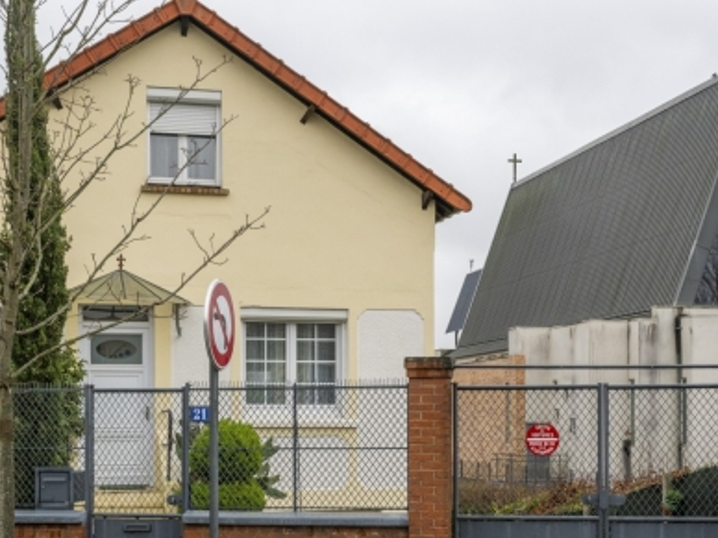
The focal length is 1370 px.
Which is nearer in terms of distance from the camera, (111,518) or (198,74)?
(111,518)

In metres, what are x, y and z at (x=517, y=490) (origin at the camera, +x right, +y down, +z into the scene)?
(1.50, 2.11, 12.98)

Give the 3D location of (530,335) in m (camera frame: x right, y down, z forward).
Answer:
(3.97, 1.54, 31.73)

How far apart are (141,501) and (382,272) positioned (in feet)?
17.0

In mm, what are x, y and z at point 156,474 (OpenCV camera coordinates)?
(-2023, 2051, 13743)

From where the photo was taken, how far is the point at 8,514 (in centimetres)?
978

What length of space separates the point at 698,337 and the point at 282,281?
10368 mm

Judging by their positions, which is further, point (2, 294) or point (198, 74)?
point (198, 74)

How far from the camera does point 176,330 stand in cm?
1731

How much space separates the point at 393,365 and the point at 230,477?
459 cm

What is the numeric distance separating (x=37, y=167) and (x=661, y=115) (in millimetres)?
20702

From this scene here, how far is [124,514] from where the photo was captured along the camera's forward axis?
12884mm

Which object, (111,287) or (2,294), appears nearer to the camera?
(2,294)

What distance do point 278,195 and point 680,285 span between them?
11.7 metres

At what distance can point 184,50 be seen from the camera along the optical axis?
17601mm

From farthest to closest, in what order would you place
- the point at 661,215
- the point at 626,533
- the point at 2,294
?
the point at 661,215 > the point at 626,533 > the point at 2,294

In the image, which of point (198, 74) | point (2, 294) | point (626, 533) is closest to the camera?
point (2, 294)

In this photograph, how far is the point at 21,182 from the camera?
9.84 metres

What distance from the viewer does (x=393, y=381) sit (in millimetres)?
17417

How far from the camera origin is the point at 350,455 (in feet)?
43.9

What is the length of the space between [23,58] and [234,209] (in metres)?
7.29

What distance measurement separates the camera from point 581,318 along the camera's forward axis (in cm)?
3272

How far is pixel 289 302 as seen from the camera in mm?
17441
